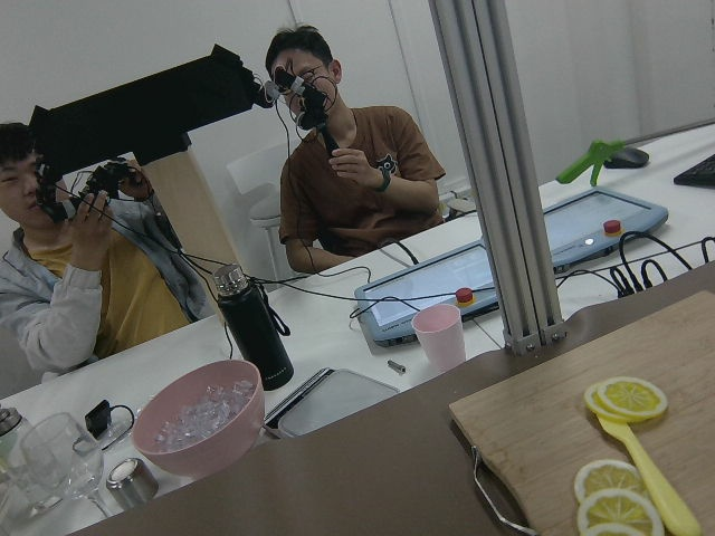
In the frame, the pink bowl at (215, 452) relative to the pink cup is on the left.
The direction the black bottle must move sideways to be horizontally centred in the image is right.
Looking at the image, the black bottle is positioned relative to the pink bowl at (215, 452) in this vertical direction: up.
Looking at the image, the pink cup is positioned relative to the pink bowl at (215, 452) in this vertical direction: up.
